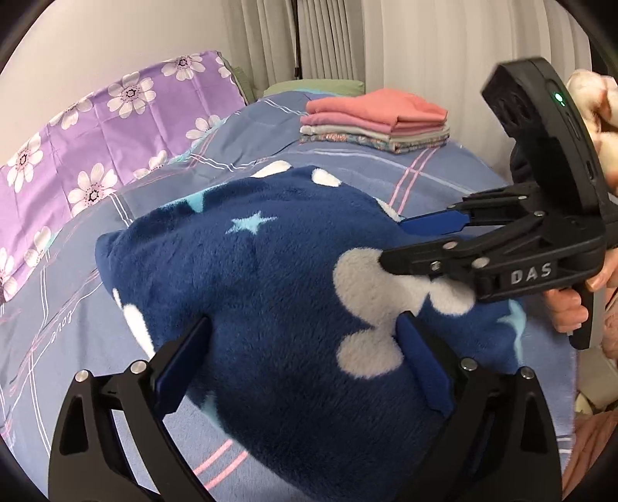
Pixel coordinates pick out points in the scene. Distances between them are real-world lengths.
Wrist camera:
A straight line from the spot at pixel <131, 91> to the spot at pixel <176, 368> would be 120 cm long.
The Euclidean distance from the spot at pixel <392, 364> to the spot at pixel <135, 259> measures 17 cm.
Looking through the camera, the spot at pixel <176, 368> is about 7 cm away.
